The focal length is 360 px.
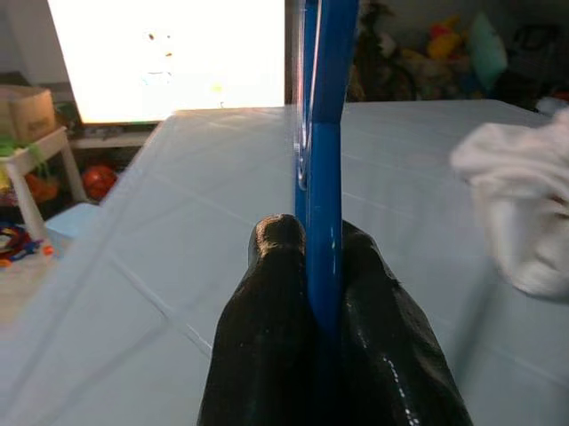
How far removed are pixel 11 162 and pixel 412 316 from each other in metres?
1.698

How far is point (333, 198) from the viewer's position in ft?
0.237

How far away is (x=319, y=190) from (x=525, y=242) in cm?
25.6

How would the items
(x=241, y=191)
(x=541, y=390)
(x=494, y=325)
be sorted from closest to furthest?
(x=541, y=390)
(x=494, y=325)
(x=241, y=191)

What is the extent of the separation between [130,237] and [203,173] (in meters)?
0.144

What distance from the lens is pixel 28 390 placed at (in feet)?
0.609

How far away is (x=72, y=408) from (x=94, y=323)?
57 mm

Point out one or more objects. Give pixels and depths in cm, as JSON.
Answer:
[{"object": "blue bar", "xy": [324, 177], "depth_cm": 7.4}]

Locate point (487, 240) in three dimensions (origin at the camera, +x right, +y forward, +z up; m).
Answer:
(0.169, 0.305, -0.024)

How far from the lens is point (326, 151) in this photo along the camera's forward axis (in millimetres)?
76

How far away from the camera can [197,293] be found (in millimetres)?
251

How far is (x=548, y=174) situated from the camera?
0.279 m

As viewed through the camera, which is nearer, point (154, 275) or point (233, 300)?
point (233, 300)

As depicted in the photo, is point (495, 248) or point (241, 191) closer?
point (495, 248)

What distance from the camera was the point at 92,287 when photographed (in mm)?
254

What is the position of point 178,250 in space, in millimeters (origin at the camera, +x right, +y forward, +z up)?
(-89, 294, -31)

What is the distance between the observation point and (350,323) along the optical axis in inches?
2.41

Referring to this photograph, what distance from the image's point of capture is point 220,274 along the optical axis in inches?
10.56
